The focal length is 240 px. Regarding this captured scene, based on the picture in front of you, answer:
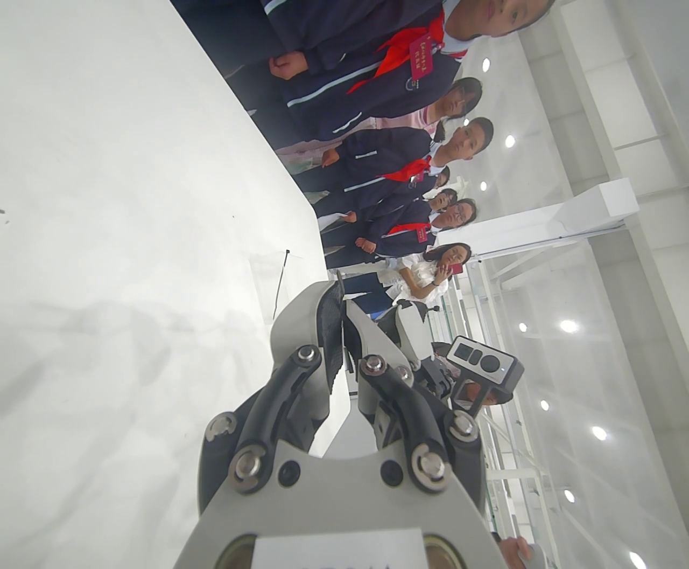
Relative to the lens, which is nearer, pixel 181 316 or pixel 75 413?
pixel 75 413

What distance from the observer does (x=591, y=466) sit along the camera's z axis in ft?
9.111

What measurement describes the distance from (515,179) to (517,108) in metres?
0.793

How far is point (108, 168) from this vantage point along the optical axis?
162 mm

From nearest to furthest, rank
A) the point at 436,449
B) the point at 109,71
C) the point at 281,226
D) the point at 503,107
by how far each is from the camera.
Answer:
the point at 436,449 < the point at 109,71 < the point at 281,226 < the point at 503,107

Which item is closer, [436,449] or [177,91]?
[436,449]

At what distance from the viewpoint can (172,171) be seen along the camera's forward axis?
22.0cm

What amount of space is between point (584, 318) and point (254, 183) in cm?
365.3

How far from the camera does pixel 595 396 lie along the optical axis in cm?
261.5

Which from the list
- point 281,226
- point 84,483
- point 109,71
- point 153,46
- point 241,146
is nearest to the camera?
point 84,483

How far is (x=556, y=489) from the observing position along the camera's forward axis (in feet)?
10.722

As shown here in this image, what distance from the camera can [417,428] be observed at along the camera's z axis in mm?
62

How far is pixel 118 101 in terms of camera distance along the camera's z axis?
0.579 ft

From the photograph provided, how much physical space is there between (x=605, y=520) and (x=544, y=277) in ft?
9.224

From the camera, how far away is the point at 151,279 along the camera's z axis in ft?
0.593

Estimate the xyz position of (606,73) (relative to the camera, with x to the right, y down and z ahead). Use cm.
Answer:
(227.5, -175.5, 198.4)

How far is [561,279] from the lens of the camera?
109.55 inches

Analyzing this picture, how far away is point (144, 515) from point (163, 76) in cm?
35.2

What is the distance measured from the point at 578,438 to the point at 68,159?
4566 millimetres

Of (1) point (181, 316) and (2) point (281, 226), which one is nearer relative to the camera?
(1) point (181, 316)

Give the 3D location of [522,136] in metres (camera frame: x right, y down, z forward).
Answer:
(2.235, -1.748, 2.826)

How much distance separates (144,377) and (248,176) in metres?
0.310

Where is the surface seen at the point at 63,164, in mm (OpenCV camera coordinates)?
(-154, -68, 136)
